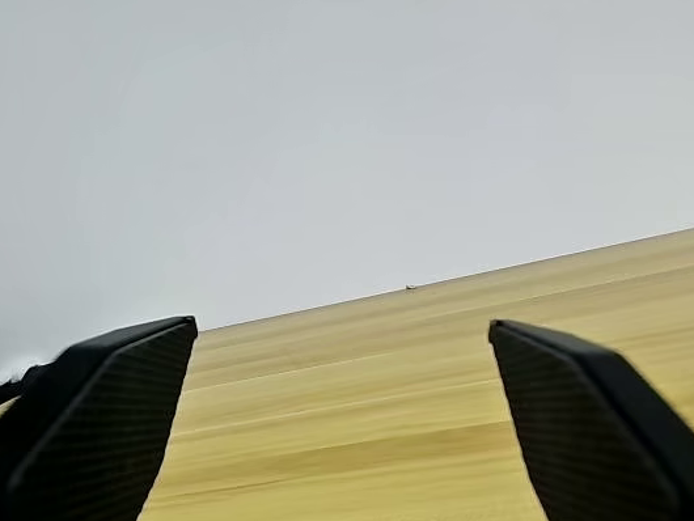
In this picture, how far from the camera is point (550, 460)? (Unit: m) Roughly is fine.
around 0.07 m
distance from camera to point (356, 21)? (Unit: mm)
around 696 mm
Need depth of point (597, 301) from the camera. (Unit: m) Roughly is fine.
around 0.50 m
